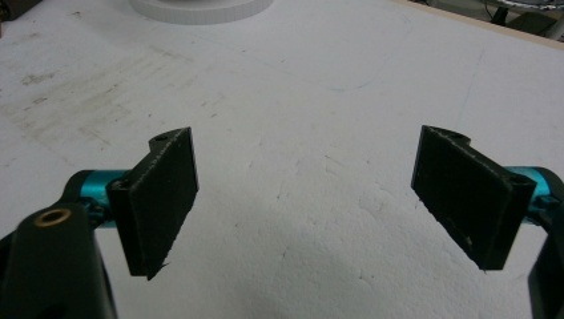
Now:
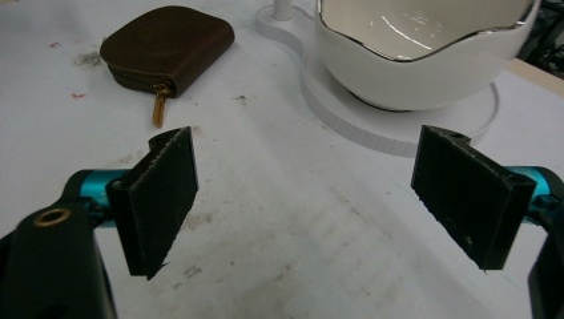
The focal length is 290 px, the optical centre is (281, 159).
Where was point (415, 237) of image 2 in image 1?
[209, 57]
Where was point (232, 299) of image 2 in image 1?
[73, 106]
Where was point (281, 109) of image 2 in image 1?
[112, 15]
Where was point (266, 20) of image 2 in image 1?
out of view
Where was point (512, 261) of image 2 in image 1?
[271, 55]
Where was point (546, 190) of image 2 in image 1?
on the gripper
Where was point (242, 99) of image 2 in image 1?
[78, 13]
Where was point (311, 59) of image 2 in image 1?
out of view
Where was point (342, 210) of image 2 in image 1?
[158, 54]
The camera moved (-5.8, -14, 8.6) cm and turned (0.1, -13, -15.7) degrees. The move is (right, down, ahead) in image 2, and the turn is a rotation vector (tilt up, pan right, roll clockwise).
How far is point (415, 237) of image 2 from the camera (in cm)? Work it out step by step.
Match in image 1: (209, 57)
Lens distortion: small
With the camera's turn undone = (209, 57) rotated by (-0.1, 13, 15.7) degrees = (305, 53)
Disparity in y = 53 - 237 = -184 px
Pixels from centre = 53 - 159 = -106 px
Depth = (focal length * move down - pixels from centre * move ahead) / disparity = (290 * (-14) - (-106) * 8.6) / (-184) = (-4060 - (-911.6)) / (-184) = -3148.4 / (-184) = 17.1 cm
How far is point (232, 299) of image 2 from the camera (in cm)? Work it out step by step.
Match in image 1: (73, 106)
Lens distortion: small
With the camera's turn undone = (73, 106) rotated by (-0.1, 13, 15.7) degrees = (178, 73)
Disparity in y = 73 - 299 = -226 px
Pixels from centre = 73 - 159 = -86 px
Depth = (focal length * move down - pixels from centre * move ahead) / disparity = (290 * (-14) - (-86) * 8.6) / (-226) = (-4060 - (-739.6)) / (-226) = -3320.4 / (-226) = 14.7 cm
